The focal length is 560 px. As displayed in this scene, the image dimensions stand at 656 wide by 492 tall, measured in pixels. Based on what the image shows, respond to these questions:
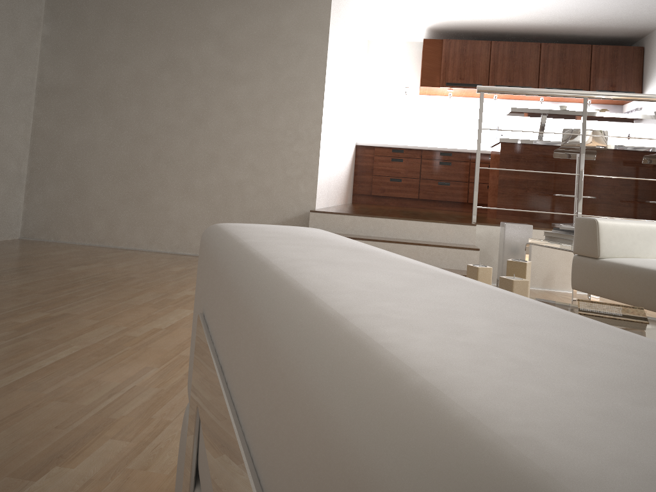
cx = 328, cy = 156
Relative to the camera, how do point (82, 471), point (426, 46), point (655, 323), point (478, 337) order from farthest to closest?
point (426, 46)
point (655, 323)
point (82, 471)
point (478, 337)

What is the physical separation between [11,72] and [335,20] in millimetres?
2660

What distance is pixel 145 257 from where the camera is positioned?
13.8 ft

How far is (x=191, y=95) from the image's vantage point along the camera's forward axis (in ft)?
15.1

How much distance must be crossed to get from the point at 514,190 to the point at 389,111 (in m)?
2.87

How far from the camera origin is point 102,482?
44.8 inches

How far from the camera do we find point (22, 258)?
3750 mm

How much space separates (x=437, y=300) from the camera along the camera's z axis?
0.86 feet

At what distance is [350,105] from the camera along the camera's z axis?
643 cm

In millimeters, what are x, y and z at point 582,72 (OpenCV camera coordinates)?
(3193, -1058, 7051)

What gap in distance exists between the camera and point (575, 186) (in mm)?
4979

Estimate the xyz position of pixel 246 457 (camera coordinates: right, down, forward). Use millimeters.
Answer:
(-37, 137, 255)

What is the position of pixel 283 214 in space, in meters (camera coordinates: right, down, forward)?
(-0.35, 0.46, 4.44)

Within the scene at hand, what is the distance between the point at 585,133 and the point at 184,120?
10.2ft

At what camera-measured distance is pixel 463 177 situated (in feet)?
23.5

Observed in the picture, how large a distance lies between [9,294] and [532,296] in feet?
10.3

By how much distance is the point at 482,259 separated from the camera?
166 inches

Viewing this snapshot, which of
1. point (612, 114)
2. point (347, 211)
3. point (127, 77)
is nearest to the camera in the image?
point (347, 211)

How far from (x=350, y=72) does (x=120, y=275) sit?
3.57 metres

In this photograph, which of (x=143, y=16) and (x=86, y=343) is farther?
(x=143, y=16)

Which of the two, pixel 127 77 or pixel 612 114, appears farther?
pixel 612 114

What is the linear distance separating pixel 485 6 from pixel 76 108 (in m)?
4.40

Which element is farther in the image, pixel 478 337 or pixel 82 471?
pixel 82 471
